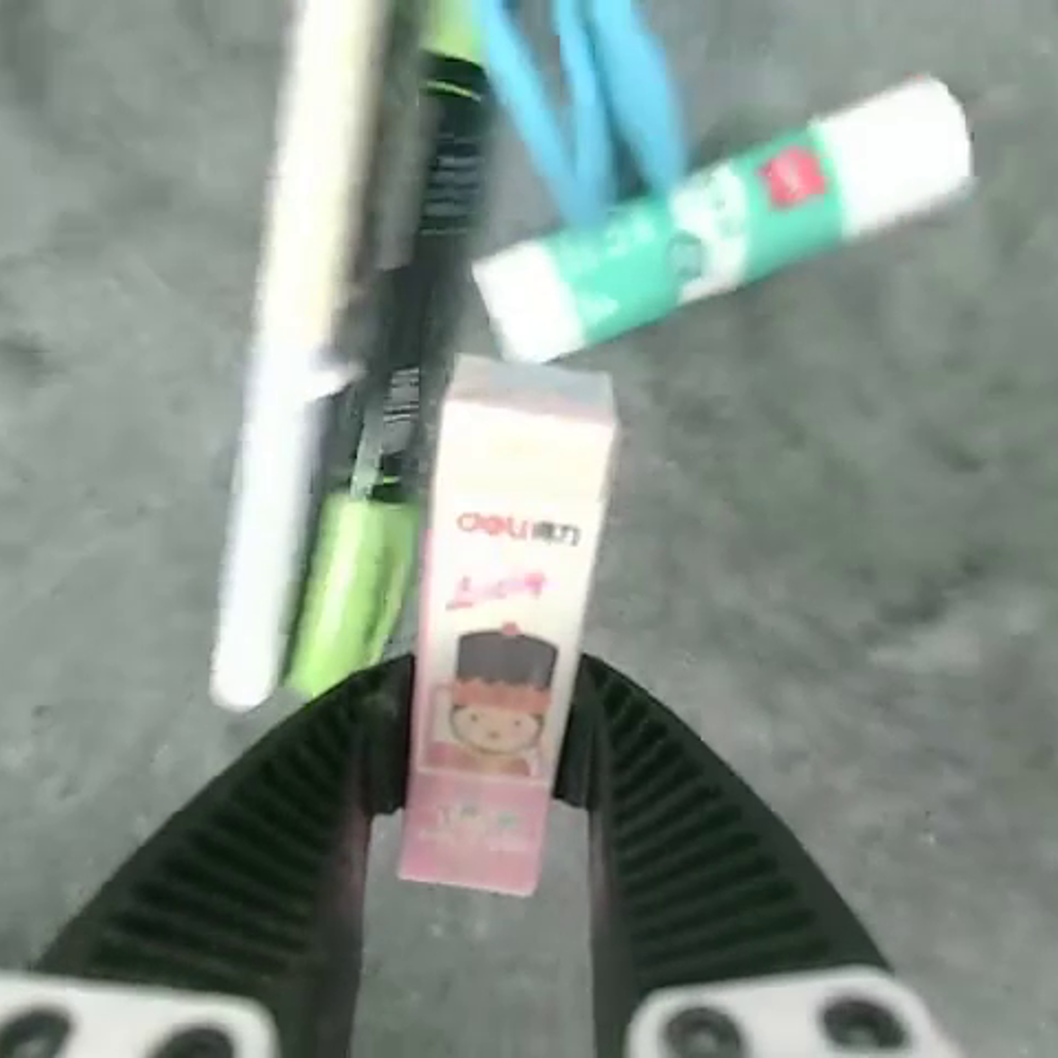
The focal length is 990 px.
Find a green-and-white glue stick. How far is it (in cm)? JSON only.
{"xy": [724, 210], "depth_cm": 15.8}
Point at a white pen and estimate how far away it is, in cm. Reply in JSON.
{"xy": [294, 375], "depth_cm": 16.8}
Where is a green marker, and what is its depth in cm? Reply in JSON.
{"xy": [382, 488], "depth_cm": 17.7}
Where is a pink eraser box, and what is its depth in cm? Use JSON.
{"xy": [492, 640], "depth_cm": 11.8}
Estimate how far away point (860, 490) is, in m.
0.187
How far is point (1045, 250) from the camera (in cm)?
17.6
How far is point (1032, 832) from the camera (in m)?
0.210
